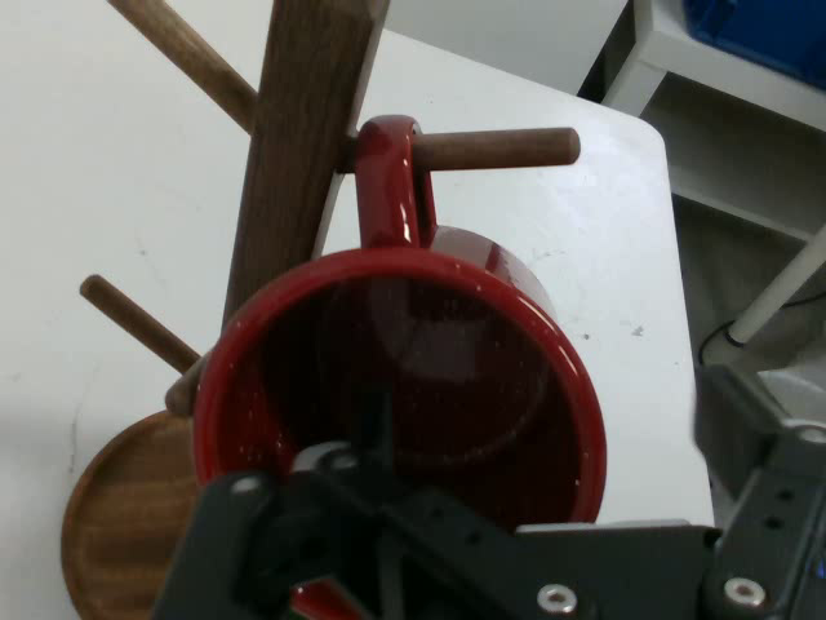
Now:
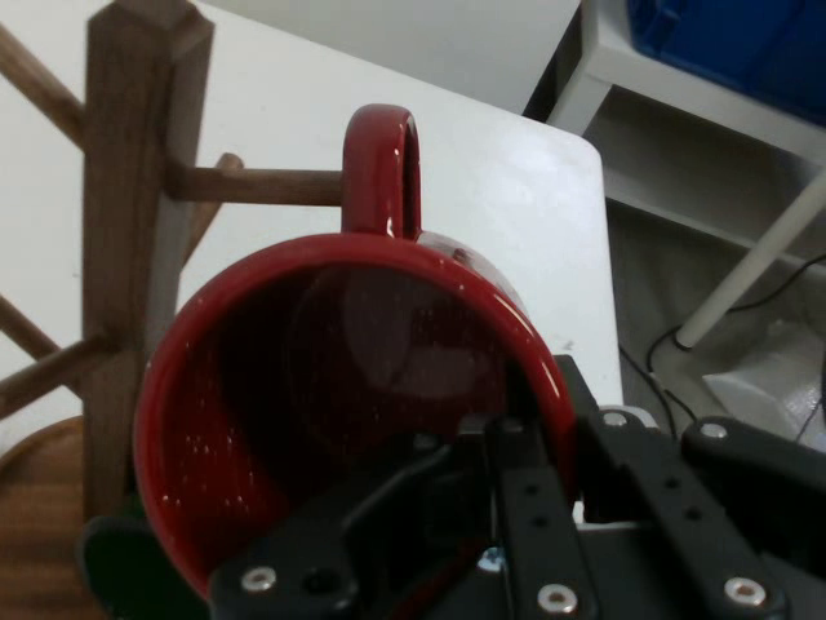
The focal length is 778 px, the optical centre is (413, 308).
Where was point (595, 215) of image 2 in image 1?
[660, 199]
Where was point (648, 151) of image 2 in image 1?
[700, 141]
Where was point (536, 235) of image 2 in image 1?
[601, 219]
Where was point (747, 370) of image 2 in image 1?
[804, 366]
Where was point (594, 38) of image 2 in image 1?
[648, 23]
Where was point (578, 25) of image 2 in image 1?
[631, 12]
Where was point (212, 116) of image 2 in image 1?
hidden
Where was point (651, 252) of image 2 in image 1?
[701, 245]
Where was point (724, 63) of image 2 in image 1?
[784, 49]
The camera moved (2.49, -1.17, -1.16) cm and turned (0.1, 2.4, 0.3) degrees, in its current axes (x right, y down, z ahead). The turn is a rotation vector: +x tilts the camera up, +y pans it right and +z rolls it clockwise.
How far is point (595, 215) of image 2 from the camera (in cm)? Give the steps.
In image 1: (660, 199)
Lens distortion: small
Corrected for the turn = (660, 199) rotated by (-0.1, -2.4, -0.3) degrees = (624, 201)
Disparity in x = 624 − 595 = 29 px
Pixels from centre = 624 − 413 = 211 px
Depth = (focal length × move right − pixels from centre × move ahead) / disparity = (778 × 2.49 − 211 × (-1.16)) / 29 = (1937.22 − (-244.76)) / 29 = 2181.98 / 29 = 75.2 cm
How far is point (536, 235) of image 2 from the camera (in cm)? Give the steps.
In image 1: (601, 219)
Lens distortion: small
Corrected for the turn = (601, 219) rotated by (-0.1, -2.4, -0.3) degrees = (566, 220)
Disparity in x = 566 − 536 = 30 px
Pixels from centre = 566 − 413 = 153 px
Depth = (focal length × move right − pixels from centre × move ahead) / disparity = (778 × 2.49 − 153 × (-1.16)) / 30 = (1937.22 − (-177.48)) / 30 = 2114.7 / 30 = 70.5 cm
